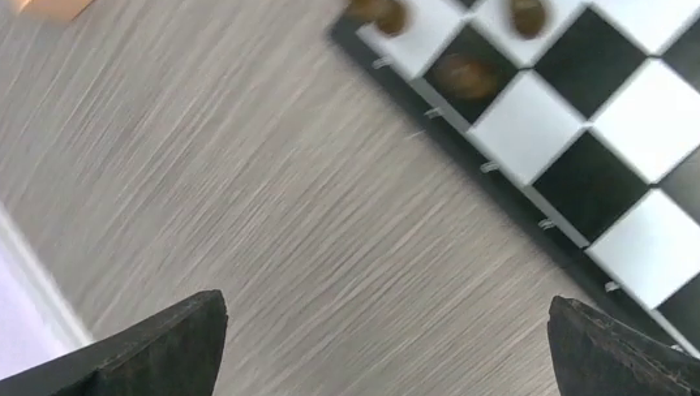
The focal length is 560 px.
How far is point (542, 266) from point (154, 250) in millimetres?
214

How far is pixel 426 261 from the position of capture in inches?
9.89

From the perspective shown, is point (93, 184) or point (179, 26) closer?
point (179, 26)

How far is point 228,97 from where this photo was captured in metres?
0.297

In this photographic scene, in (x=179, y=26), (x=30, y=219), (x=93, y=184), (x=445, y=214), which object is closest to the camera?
(x=445, y=214)

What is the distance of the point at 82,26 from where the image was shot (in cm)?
34.2

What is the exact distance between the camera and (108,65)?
335mm

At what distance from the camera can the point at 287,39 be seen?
279 mm

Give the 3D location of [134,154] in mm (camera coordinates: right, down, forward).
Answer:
(-120, -24, 329)

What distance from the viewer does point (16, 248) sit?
38.0cm

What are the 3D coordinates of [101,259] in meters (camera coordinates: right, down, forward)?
(-0.148, 0.038, 0.347)

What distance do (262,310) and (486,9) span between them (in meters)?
0.181

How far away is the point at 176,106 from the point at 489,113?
6.88 inches

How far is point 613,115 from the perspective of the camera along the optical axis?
7.82 inches

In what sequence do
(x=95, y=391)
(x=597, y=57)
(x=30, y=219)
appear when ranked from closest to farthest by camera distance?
1. (x=95, y=391)
2. (x=597, y=57)
3. (x=30, y=219)

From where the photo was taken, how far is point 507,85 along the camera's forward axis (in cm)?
21.6

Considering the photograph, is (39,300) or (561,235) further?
(39,300)

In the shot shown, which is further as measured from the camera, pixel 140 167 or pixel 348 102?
pixel 140 167

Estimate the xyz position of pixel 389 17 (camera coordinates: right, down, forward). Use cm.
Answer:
(1.7, -7.5, 23.9)

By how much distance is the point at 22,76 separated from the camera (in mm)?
369

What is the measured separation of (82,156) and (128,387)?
0.284 meters

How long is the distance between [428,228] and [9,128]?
287mm

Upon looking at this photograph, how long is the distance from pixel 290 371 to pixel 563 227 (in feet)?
0.519
